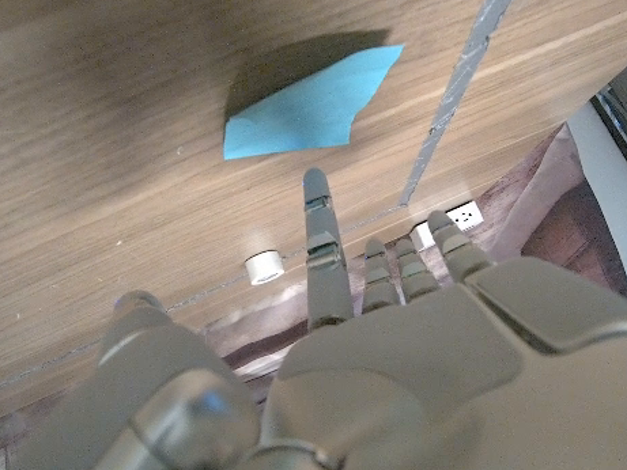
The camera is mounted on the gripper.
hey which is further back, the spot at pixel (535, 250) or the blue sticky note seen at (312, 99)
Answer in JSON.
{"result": "spot at pixel (535, 250)"}
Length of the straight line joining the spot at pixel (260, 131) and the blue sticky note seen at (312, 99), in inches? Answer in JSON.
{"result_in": 1.2}
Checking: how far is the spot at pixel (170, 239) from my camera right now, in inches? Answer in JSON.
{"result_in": 9.5}
